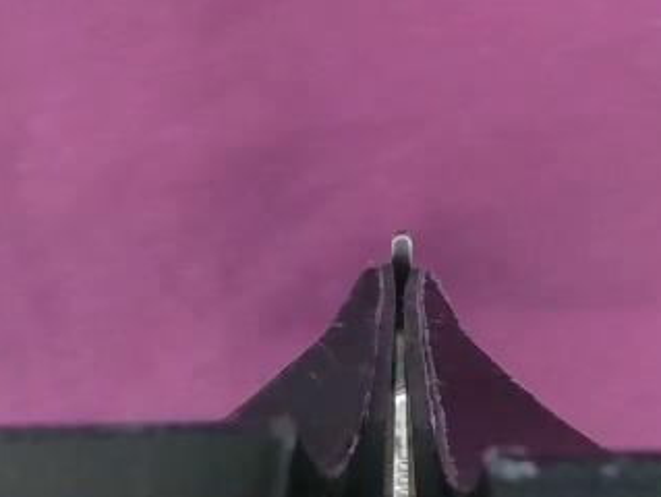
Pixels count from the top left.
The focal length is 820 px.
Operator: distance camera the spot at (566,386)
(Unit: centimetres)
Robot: 17.8 centimetres
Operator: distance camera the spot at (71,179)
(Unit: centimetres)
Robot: 16.0 centimetres
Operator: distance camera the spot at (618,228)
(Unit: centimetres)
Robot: 15.9 centimetres
